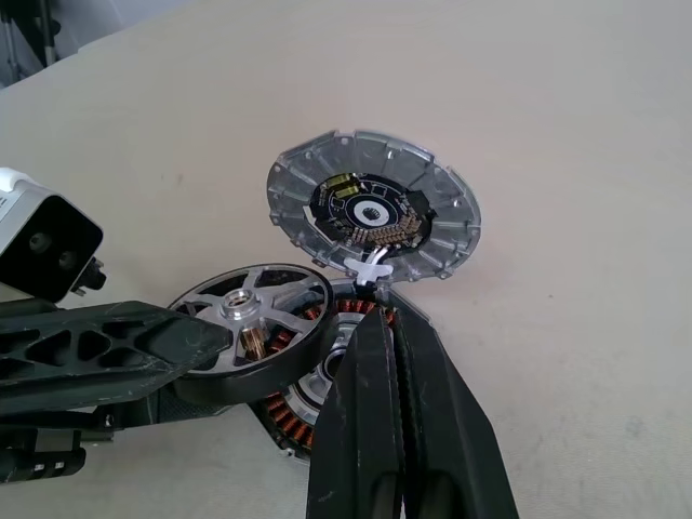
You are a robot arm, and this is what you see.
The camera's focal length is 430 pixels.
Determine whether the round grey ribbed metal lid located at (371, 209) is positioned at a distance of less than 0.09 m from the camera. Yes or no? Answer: No
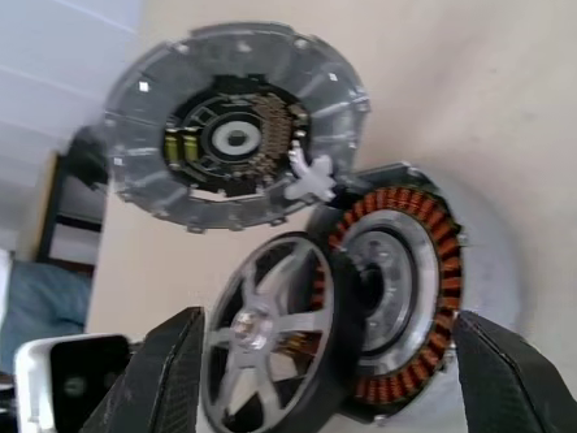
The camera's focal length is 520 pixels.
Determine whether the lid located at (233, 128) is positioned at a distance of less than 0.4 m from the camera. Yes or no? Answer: Yes
